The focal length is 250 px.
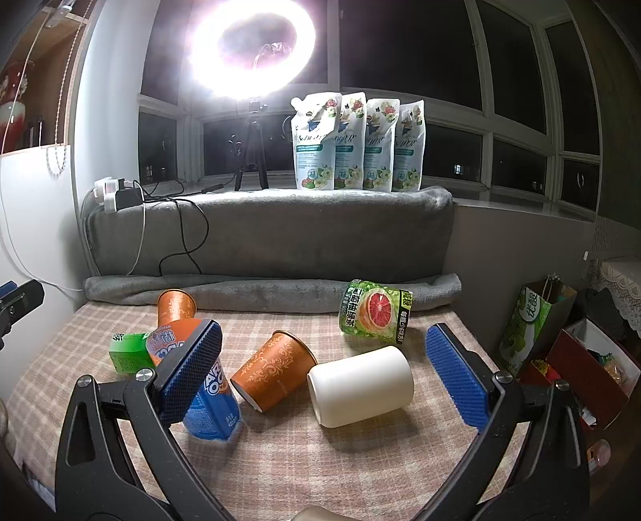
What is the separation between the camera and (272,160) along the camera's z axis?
45.10 inches

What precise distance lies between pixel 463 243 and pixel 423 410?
344mm

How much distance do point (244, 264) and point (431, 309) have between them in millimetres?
358

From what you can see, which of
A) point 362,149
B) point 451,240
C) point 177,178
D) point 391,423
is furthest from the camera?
point 177,178

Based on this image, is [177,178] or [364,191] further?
[177,178]

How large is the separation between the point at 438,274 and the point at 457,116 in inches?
41.52

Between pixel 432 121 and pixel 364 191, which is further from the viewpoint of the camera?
pixel 432 121

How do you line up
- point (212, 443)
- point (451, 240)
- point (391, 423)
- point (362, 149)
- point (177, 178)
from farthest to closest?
1. point (177, 178)
2. point (362, 149)
3. point (451, 240)
4. point (391, 423)
5. point (212, 443)

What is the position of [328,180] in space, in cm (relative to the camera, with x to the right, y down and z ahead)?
(1.4, -15.4, 50.8)

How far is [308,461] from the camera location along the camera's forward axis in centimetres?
17.4

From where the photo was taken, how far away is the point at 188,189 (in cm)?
103.1

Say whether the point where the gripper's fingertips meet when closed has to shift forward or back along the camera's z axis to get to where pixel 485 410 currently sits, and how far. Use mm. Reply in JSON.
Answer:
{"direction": "back", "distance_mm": 76}

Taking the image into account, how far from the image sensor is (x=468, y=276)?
47.3cm

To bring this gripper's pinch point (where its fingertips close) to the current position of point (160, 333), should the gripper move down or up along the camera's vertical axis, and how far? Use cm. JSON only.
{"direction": "down", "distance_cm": 3.4}

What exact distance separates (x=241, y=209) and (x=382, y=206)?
0.247 m

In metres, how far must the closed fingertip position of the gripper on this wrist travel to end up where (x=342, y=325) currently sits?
0.219

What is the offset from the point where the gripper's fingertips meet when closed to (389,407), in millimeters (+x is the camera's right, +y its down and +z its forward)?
(66, 118, 76)

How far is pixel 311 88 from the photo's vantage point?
970 mm

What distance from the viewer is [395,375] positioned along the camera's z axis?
0.211 metres

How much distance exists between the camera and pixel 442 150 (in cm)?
112.6

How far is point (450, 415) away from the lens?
0.686 feet

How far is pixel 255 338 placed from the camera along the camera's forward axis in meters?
0.360

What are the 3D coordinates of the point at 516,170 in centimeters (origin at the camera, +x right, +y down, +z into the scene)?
(122.1, -51.7, 112.7)

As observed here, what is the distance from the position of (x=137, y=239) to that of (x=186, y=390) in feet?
1.615

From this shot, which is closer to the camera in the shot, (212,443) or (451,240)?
(212,443)

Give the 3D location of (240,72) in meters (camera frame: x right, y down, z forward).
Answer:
(-0.173, -0.386, 0.403)

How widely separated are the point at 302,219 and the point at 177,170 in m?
0.964
